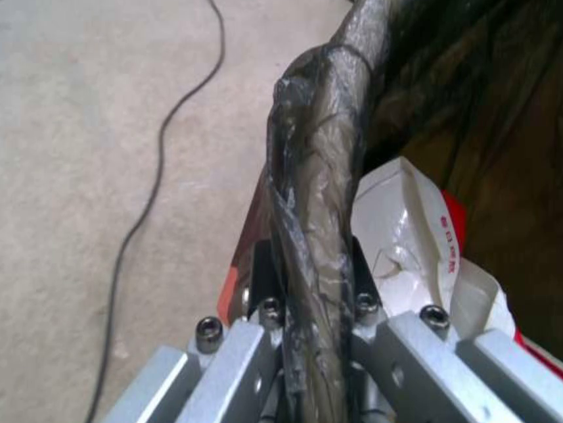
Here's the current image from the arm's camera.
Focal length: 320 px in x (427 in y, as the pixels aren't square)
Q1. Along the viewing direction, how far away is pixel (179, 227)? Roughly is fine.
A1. 52 cm

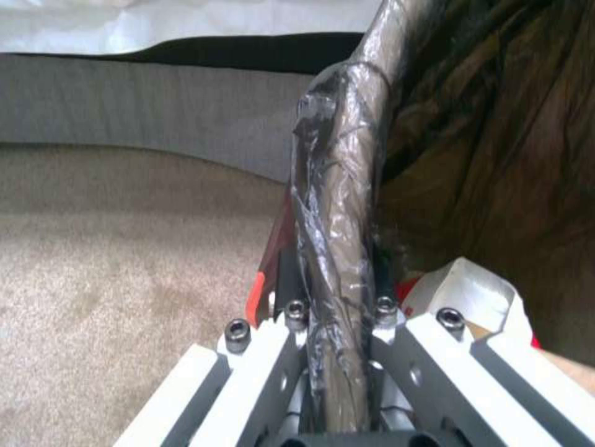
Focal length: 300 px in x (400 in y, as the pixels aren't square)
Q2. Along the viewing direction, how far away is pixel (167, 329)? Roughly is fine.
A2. 42 cm

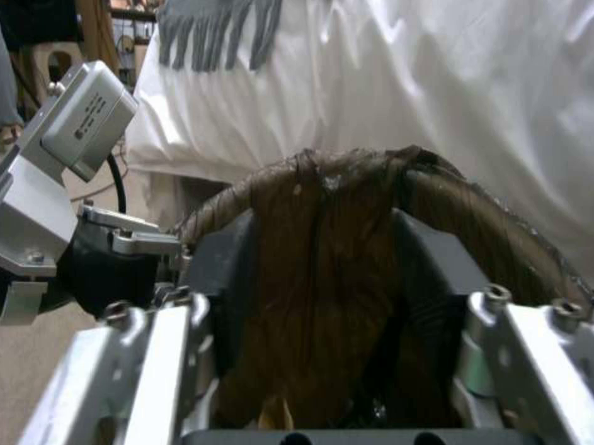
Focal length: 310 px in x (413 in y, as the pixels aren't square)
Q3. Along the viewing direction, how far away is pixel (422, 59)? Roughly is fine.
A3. 33 cm

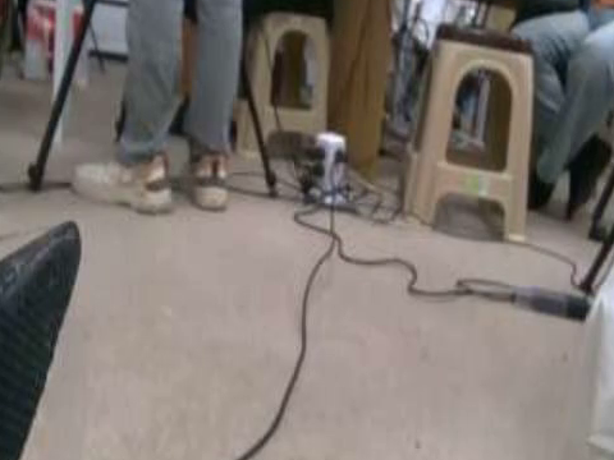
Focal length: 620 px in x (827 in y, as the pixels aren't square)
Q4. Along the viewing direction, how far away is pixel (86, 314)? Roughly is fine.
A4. 100 cm

